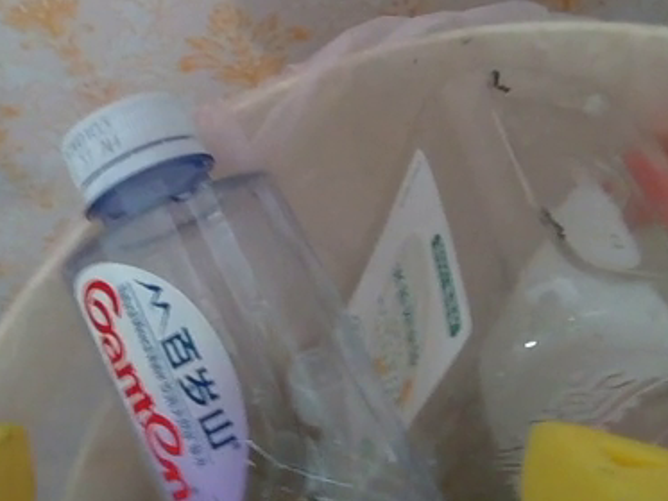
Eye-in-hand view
Q: How far away from the viewer does point (453, 117) sit? Spell it out.
A: Twenty centimetres.
Q: Point (627, 494) vs point (135, 13): is the first one farther from the camera? Answer yes or no.
A: No.
Q: What's the spatial distance between point (627, 494) and point (135, 13)? Spell it out.
A: Twenty-six centimetres.
Q: What is the distance between the camera and point (642, 213)? Spell it out.
A: Eighteen centimetres.
